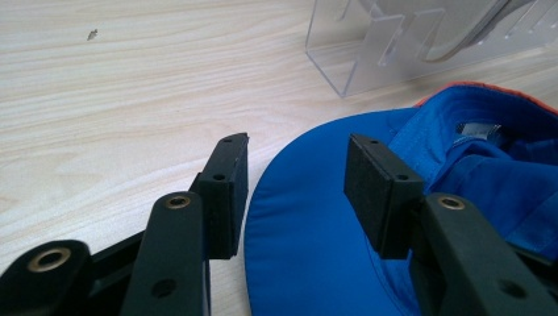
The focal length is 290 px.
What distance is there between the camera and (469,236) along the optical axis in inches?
2.42

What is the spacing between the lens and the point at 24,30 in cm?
23.0

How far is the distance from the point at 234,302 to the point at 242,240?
0.102ft

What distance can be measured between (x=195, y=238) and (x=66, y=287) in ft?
0.08

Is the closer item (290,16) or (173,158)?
(173,158)

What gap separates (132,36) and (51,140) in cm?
11.6

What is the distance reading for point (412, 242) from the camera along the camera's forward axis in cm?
8.0

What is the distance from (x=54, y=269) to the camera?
0.05 metres

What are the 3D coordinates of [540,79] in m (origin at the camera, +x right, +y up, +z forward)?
(0.269, 0.081, 0.293)

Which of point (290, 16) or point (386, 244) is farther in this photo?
point (290, 16)

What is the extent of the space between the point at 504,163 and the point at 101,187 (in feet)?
0.75

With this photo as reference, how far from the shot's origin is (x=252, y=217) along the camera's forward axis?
143mm

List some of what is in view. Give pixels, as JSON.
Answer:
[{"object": "clear acrylic stand", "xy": [395, 45]}]

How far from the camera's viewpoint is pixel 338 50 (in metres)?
0.27

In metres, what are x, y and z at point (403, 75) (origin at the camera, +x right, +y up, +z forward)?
(0.108, 0.072, 0.248)

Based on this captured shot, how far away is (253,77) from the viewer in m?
0.24

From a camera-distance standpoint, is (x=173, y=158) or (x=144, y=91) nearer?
(x=173, y=158)

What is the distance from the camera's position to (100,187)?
6.50 inches
